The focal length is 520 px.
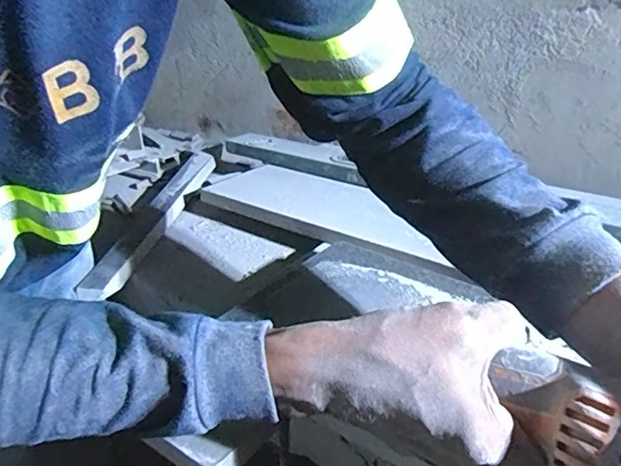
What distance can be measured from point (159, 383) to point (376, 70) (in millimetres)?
228

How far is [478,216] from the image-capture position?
32.3 centimetres

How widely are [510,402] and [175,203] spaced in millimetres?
577

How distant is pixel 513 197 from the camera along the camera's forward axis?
314 mm

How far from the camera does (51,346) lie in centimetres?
28.1

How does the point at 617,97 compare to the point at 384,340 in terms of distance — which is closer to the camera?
the point at 384,340

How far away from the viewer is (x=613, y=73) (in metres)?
0.655

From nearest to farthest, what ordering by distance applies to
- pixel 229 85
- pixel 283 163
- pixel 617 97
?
pixel 617 97 → pixel 283 163 → pixel 229 85

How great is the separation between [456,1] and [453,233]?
51.7 cm

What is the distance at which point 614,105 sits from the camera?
0.664 m

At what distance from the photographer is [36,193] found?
306mm

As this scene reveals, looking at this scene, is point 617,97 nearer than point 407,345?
No

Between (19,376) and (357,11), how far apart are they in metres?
0.273

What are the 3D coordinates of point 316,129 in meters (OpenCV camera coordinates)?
(0.004, -0.079, 0.398)

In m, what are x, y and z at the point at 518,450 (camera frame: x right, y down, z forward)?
(0.103, 0.108, 0.263)

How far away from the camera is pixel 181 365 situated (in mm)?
265

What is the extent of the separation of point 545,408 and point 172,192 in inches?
24.52

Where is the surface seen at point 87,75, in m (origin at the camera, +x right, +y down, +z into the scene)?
(-0.111, -0.078, 0.259)

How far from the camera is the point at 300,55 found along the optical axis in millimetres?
333

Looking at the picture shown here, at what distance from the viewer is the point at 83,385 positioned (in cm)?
27.0

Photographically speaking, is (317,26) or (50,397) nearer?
(50,397)

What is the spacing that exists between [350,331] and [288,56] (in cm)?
18.2

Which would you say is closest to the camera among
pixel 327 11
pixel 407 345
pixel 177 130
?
pixel 407 345
